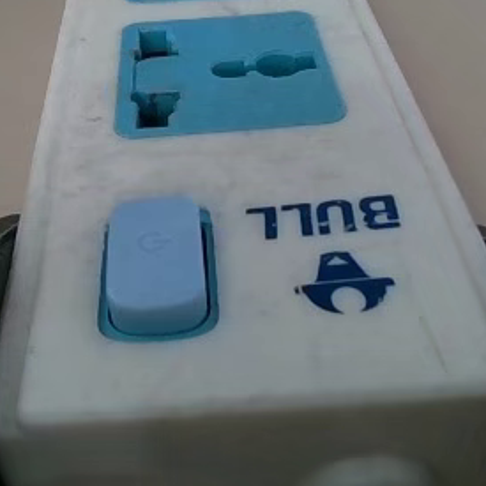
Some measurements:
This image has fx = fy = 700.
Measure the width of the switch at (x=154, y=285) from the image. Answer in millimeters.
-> 10 mm
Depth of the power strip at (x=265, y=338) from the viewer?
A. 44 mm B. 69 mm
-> B
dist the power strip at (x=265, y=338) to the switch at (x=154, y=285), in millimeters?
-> 12 mm
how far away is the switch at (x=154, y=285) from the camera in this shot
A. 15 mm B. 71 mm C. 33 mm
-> B
